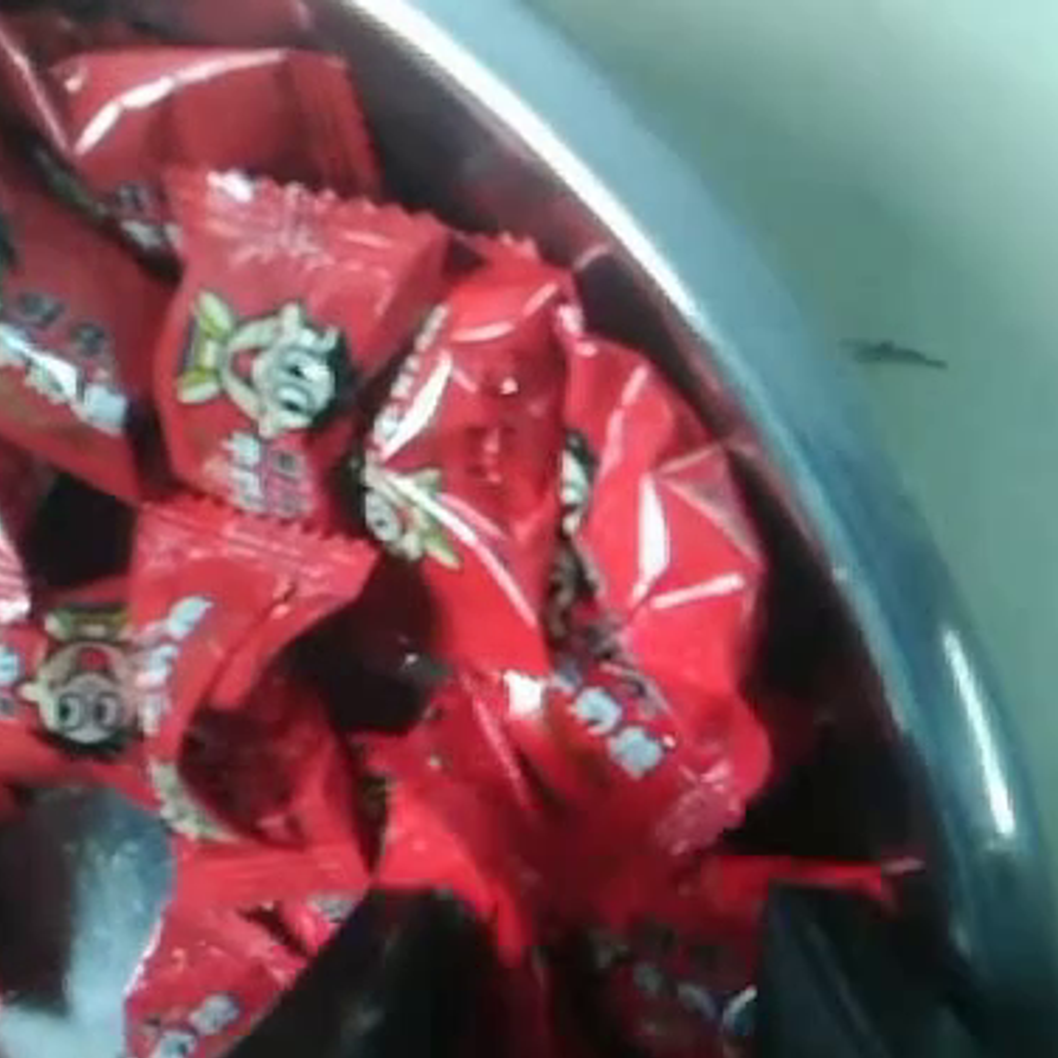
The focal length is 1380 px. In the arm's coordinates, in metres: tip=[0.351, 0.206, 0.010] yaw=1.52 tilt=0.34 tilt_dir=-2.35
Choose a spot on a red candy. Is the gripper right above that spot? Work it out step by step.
Red candy: at (308, 288)
Where the gripper would land: (620, 953)
Error right in the picture ≈ -0.031 m
Error up in the picture ≈ 0.059 m
Picture right, in the arm's axes = (cos(yaw), sin(yaw)) = (cos(1.52), sin(1.52)) = (0.051, 0.999)
Picture up, in the arm's axes = (-sin(yaw), cos(yaw)) = (-0.999, 0.051)
Move = error right · picture right + error up · picture up = -0.031 · (0.051, 0.999) + 0.059 · (-0.999, 0.051) = (-0.061, -0.028) m
Target = tip + move = (0.351, 0.206) + (-0.061, -0.028) = (0.290, 0.178) m
Length of the move = √((-0.061)² + (-0.028)²) = 0.067 m
Lined up (within 0.02 m)? 0.067 ≥ 0.02, so no
